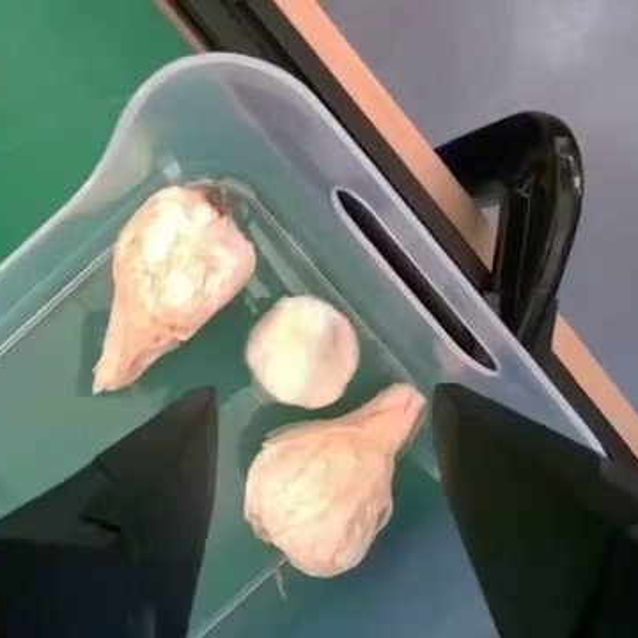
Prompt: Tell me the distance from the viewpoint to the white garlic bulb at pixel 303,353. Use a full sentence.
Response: The depth at the white garlic bulb at pixel 303,353 is 16.0cm.

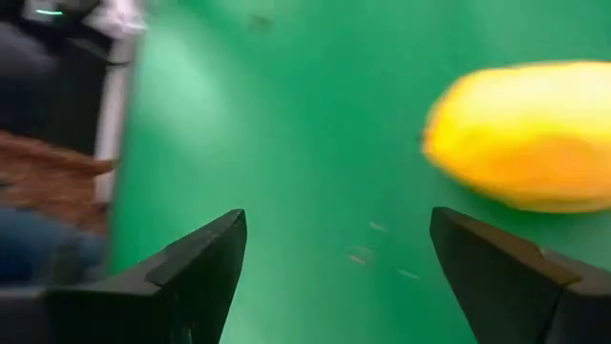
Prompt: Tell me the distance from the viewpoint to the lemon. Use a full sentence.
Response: The depth at the lemon is 9.8cm.

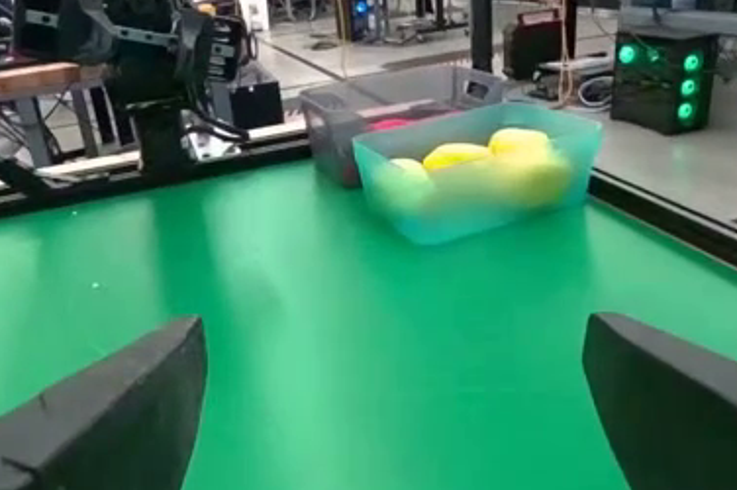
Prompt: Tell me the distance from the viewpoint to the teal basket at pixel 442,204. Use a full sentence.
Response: The depth at the teal basket at pixel 442,204 is 52.6cm.

